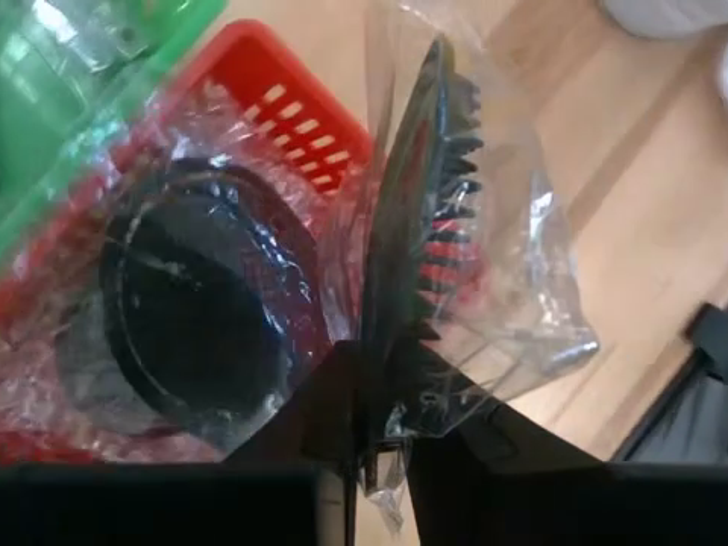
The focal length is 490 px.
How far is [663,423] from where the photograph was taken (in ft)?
1.036

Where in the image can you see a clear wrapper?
[423, 228]

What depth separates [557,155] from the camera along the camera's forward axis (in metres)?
0.244

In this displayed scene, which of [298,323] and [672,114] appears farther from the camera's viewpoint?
[672,114]

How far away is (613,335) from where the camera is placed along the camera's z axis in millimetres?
284

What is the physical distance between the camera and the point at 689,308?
30.3cm

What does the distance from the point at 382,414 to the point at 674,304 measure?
0.283 m

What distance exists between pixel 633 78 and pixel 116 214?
25.1cm

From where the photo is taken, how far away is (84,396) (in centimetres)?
12.5

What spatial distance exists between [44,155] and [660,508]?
0.188 meters

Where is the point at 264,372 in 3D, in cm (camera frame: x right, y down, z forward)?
(-2.8, 2.8, 13.6)

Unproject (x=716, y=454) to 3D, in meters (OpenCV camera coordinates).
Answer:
(0.242, 0.125, 0.347)

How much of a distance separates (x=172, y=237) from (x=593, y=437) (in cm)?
27.5

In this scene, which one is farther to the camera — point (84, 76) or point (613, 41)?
point (613, 41)

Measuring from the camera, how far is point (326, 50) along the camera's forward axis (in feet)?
0.634

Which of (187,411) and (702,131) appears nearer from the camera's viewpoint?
(187,411)

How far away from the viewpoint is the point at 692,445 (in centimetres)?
33.3

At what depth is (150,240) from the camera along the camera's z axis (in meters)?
0.122
